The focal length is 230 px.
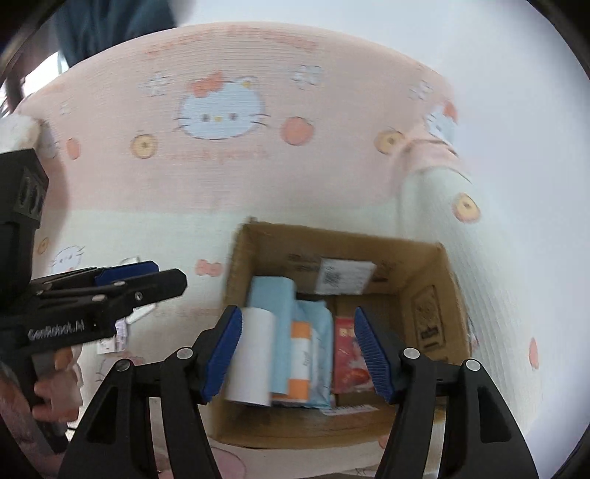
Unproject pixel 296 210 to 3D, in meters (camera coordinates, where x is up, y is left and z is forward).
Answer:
(0.089, 0.001, 0.534)

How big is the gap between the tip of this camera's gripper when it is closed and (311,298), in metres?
0.259

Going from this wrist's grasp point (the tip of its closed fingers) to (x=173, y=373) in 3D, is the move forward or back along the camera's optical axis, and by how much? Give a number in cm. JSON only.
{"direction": "back", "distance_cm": 6.5}

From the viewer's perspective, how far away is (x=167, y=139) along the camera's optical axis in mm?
409

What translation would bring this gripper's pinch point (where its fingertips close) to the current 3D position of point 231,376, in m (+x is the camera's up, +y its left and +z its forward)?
(-0.082, 0.062, 0.051)

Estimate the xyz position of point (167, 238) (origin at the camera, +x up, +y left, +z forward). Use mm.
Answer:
(22, 299, 467)

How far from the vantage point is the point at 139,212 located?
484 millimetres

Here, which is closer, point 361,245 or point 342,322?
point 361,245

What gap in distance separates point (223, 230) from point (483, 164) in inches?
24.75

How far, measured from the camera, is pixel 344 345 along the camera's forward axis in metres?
0.375

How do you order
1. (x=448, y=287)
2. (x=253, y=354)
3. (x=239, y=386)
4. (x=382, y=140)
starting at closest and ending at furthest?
(x=239, y=386)
(x=253, y=354)
(x=448, y=287)
(x=382, y=140)

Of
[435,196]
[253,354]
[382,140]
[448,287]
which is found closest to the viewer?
[253,354]

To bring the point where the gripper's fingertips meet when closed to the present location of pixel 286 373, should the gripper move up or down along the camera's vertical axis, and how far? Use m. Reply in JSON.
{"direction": "down", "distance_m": 0.117}

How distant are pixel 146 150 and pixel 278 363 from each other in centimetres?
52.5

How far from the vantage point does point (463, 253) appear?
0.965 ft

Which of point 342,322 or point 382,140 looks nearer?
point 342,322

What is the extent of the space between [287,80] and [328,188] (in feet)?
0.868

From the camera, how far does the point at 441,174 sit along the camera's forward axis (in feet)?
1.161

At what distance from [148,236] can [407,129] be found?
2.129 feet

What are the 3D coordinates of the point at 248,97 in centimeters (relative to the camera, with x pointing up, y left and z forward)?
(31.0, 9.9, 38.3)

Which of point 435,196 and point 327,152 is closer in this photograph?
point 435,196

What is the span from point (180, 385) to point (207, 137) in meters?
0.491

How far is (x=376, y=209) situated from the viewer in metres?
0.526

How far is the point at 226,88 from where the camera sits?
1.191ft

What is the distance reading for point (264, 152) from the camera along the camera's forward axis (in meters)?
0.460

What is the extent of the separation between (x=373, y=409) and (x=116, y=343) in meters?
0.475

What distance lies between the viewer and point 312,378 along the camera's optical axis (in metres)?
0.278
